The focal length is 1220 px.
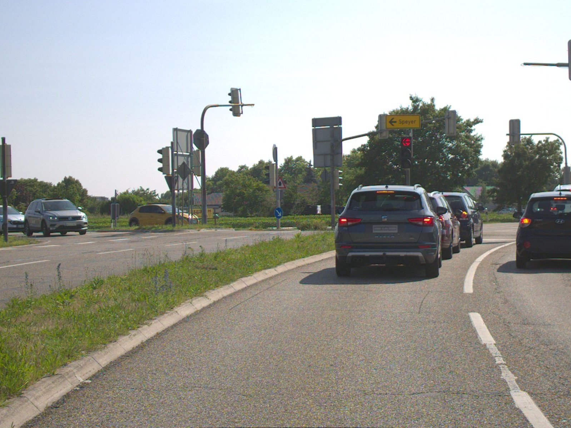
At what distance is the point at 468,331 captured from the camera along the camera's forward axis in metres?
12.9

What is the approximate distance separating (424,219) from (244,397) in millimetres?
11957

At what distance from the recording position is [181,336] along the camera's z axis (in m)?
12.4

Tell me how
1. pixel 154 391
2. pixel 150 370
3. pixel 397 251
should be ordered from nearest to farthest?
pixel 154 391 → pixel 150 370 → pixel 397 251

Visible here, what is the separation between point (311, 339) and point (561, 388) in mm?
3492

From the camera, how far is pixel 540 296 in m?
17.3

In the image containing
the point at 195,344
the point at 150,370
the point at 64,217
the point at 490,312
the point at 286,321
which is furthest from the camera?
the point at 64,217

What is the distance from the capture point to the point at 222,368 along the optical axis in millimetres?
10155

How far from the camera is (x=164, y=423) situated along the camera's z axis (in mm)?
7889

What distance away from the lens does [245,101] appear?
2280 inches

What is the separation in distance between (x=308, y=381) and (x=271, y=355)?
1433 millimetres

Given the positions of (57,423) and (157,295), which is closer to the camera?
(57,423)

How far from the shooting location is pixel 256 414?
820 centimetres

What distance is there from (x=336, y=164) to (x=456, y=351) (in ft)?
192

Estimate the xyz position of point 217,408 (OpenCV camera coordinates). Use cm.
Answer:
(-47, 132, 836)

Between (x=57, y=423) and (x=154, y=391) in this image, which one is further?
(x=154, y=391)

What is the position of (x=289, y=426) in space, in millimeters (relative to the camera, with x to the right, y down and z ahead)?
(25, 1338, 7773)

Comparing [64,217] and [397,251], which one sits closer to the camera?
[397,251]

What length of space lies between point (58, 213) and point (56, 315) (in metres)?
39.8

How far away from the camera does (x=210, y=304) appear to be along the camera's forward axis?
15612 millimetres

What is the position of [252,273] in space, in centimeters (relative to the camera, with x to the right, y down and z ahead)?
(-54, 96, 1988)

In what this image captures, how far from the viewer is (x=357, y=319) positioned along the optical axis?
1411cm

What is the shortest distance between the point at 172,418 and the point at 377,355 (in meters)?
3.46
